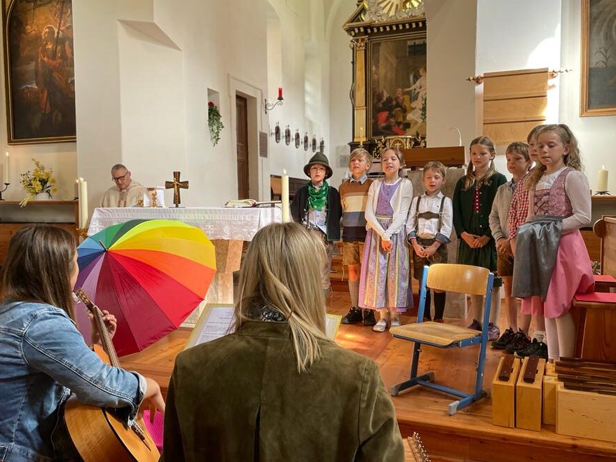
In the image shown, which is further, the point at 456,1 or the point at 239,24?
the point at 239,24

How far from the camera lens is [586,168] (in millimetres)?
6233

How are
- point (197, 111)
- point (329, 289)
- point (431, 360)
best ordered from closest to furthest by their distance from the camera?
1. point (431, 360)
2. point (329, 289)
3. point (197, 111)

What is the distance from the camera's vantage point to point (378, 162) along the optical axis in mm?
10794

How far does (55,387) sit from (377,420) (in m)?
1.00

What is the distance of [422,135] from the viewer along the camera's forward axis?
12.1 m

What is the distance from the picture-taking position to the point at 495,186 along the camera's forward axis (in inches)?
155

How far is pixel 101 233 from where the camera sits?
239 centimetres

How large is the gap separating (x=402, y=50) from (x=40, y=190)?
8240 mm

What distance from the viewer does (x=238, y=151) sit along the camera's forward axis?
924 centimetres

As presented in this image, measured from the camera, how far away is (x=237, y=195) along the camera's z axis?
8.97 metres

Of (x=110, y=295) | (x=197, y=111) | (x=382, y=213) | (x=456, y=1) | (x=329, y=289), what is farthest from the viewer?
(x=197, y=111)

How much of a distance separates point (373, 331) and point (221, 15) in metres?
6.10

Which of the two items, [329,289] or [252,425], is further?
[329,289]

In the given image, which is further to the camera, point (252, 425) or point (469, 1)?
point (469, 1)

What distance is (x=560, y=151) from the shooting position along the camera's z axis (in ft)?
9.65

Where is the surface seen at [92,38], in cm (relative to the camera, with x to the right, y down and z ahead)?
(-274, -244, 665)

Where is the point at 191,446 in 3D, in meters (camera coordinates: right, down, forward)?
(-0.24, 0.45, 1.08)

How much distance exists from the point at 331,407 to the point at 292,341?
0.47ft

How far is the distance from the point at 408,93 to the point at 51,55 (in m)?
7.45

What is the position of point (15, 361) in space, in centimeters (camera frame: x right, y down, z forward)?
(-78, 35, 139)

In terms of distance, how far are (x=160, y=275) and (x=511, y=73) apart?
492 centimetres

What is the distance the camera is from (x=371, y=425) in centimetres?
99
